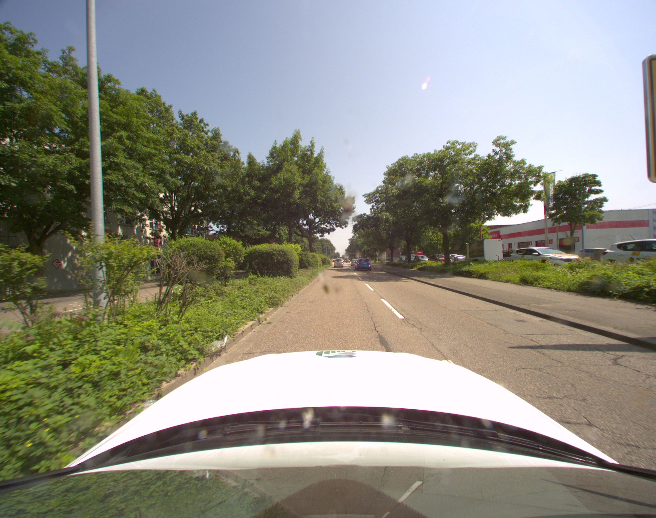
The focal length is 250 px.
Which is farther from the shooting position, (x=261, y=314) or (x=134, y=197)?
(x=134, y=197)

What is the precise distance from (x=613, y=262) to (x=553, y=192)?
67.8 feet

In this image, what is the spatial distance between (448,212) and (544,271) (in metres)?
12.3

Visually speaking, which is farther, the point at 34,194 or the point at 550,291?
the point at 34,194

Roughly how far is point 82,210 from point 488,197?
25.8 meters

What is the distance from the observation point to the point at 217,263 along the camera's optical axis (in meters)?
8.31

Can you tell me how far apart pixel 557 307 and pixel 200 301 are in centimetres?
972

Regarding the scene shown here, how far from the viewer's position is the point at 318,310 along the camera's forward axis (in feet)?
23.8

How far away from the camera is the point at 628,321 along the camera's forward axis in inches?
200

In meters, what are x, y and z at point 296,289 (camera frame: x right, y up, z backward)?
(-1.59, -1.39, -10.77)

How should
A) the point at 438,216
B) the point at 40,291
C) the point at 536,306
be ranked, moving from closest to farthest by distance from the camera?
the point at 40,291 → the point at 536,306 → the point at 438,216

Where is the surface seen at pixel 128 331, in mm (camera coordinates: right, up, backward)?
(-2888, -1033, -3475)

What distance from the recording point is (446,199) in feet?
61.6

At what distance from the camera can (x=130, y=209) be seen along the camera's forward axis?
13721 millimetres

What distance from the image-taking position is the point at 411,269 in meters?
27.0

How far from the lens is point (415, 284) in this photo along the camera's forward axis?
14.2 meters

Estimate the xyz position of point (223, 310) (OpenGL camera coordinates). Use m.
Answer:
(-2.43, -1.17, -5.49)

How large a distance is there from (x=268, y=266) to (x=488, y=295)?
999 cm

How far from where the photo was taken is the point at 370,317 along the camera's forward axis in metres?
6.41

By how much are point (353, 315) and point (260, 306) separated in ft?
8.23

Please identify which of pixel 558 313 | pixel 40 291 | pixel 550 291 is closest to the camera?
pixel 40 291

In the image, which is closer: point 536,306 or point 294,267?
point 536,306

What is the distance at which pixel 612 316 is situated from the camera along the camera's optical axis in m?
5.46
